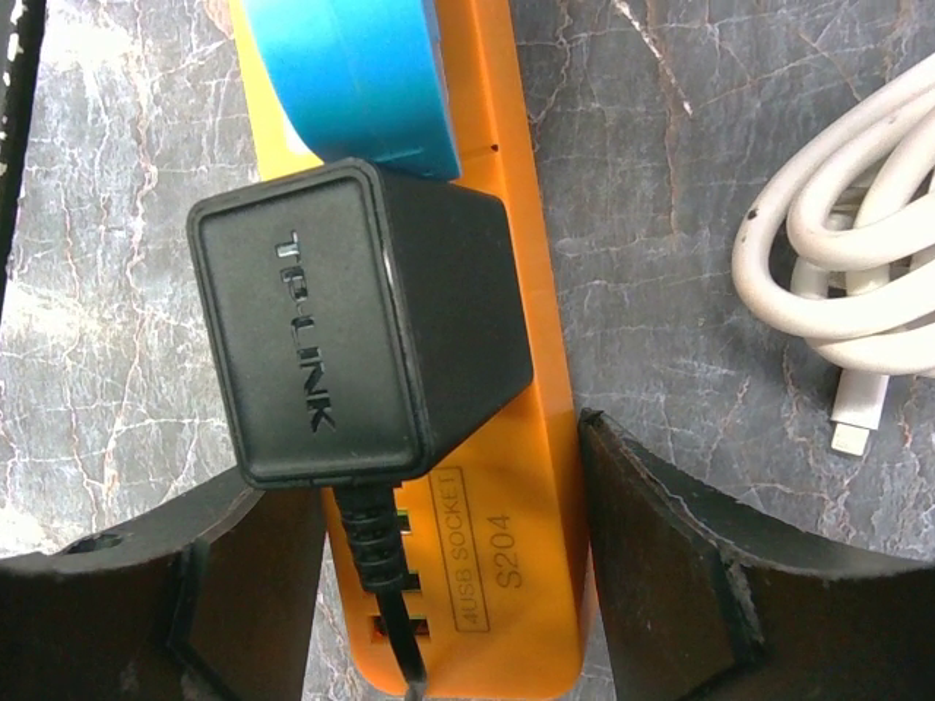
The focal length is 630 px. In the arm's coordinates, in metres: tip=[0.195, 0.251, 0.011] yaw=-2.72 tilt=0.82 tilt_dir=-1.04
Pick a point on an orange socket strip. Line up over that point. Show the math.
Orange socket strip: at (495, 541)
Where the gripper would land: (457, 423)
Gap right in the picture ~ 0.011 m
Gap up in the picture ~ -0.015 m
Picture right, in the arm's axes = (cos(yaw), sin(yaw)) = (cos(-2.72), sin(-2.72)) = (-0.912, -0.409)
Picture up, in the arm's axes = (-sin(yaw), cos(yaw)) = (0.409, -0.912)
Move = gap right * picture right + gap up * picture up = 0.011 * (-0.912, -0.409) + (-0.015) * (0.409, -0.912) = (-0.016, 0.009) m
Target = tip + move = (0.195, 0.251) + (-0.016, 0.009) = (0.179, 0.260) m
Length of the move = sqrt((-0.016)**2 + 0.009**2) = 0.018 m
Lined up to begin with (within 0.02 m)? 0.018 < 0.02, so yes
